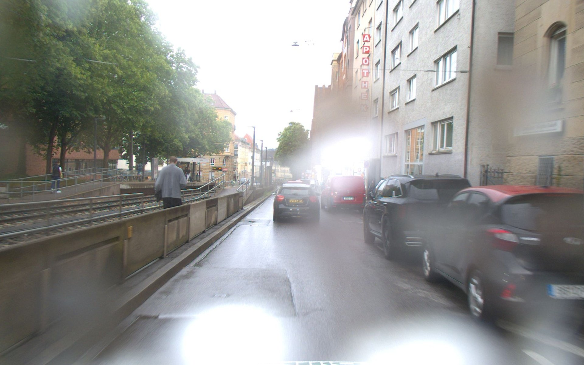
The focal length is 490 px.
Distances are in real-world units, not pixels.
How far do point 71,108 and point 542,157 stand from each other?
106 feet

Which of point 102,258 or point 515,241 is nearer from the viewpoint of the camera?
point 515,241

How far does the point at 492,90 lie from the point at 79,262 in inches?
641

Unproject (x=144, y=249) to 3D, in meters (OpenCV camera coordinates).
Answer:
(-2.22, 0.98, 7.20)

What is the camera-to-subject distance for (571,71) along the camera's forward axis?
11.7m

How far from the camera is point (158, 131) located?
5529 centimetres

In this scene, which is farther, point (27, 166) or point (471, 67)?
point (27, 166)

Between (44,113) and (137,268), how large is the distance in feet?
108

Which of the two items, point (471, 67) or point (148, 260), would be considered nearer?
point (148, 260)

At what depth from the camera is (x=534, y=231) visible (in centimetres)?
518

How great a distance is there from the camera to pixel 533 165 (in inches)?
521

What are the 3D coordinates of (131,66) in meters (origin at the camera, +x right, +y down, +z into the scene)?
(-13.14, -8.57, 39.03)

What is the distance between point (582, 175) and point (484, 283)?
7603mm

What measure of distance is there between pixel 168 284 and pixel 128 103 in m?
32.5

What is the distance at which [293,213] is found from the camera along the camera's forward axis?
17.7 metres

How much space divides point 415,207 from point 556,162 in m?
5.35

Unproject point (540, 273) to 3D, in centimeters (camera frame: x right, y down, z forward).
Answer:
(230, 85, 463)

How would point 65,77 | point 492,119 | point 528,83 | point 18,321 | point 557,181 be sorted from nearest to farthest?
point 18,321
point 557,181
point 528,83
point 492,119
point 65,77

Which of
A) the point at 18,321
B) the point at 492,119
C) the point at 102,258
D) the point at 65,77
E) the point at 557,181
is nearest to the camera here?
the point at 18,321

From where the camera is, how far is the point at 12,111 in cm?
3512

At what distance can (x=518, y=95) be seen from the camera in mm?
14397

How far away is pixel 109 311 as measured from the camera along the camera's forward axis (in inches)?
220

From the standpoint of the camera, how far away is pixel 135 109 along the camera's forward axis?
38056mm
